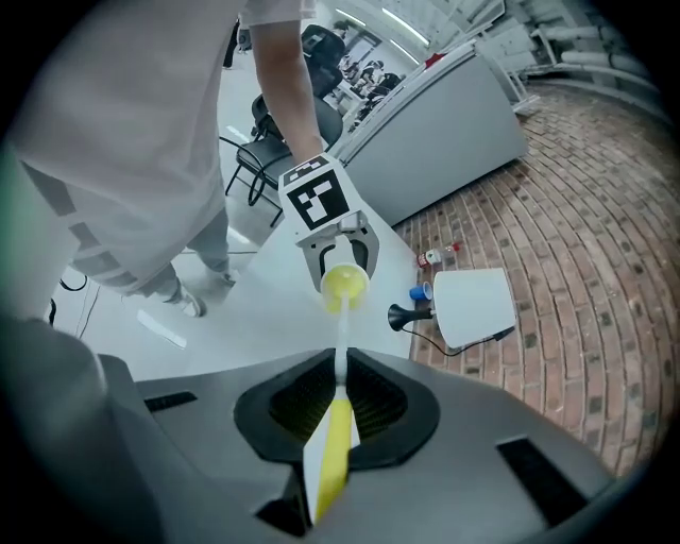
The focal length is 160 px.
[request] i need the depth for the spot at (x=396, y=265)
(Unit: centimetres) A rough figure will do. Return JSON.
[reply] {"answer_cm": 65}
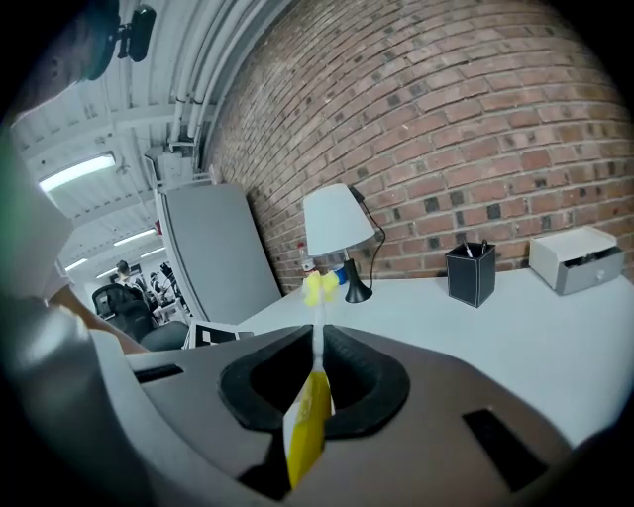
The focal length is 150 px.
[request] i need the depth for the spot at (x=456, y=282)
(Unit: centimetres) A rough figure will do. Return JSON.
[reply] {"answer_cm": 27}
